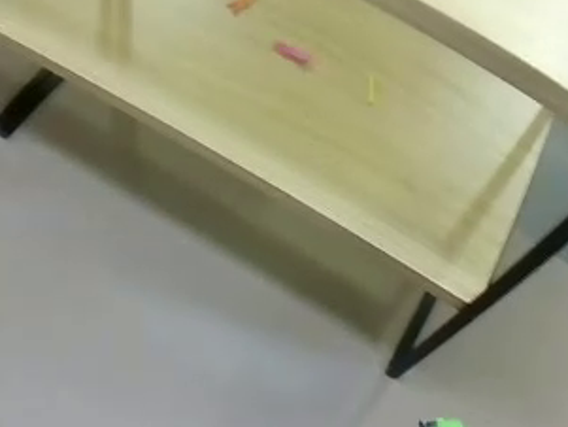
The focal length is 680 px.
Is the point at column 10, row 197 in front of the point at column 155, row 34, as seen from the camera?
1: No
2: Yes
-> 1
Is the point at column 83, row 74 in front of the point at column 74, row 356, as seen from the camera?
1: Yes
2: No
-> 1
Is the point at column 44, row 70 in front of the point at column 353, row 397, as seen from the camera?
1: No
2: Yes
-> 1
